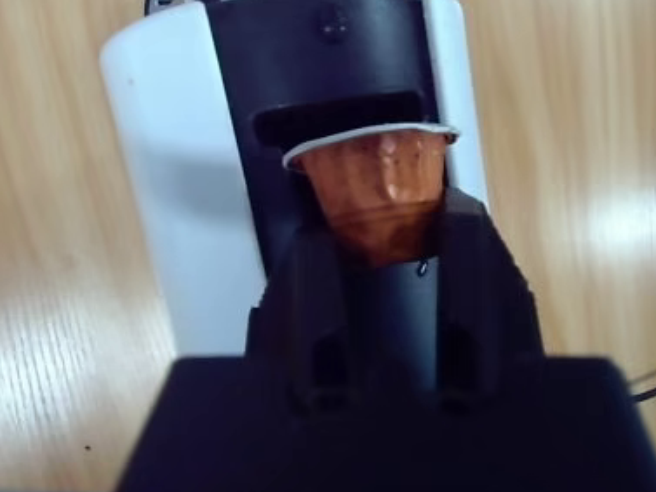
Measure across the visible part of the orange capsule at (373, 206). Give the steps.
True size ≈ 2.8 cm
Opposite edges: (369, 128), (377, 265)
Apparent size = √((377 - 369)² + (265 - 128)²) = 137 px
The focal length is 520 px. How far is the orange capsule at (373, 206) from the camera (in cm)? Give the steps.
Depth = focal length × true size / apparent size = 520 × 2.8 / 137 = 10.6 cm
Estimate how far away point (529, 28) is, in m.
0.38
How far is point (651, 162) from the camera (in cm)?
43.2
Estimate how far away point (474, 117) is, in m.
0.14
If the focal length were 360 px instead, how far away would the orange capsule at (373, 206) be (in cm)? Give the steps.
Depth = focal length × true size / apparent size = 360 × 2.8 / 137 = 7.4 cm
